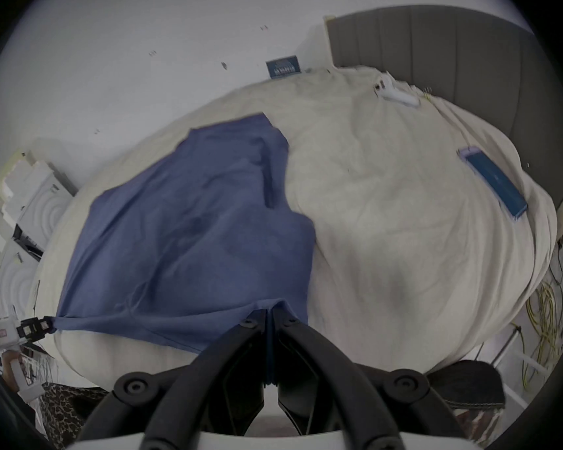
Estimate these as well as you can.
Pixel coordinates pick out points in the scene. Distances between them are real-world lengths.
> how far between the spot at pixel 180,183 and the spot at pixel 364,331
~36 centimeters.
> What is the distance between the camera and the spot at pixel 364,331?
~13 centimeters.
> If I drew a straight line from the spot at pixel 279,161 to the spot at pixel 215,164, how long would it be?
~12 centimeters.
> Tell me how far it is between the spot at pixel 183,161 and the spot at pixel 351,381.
~43 centimeters.
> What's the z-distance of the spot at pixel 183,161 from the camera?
~35 centimeters.
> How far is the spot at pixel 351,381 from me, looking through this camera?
~4 centimeters.
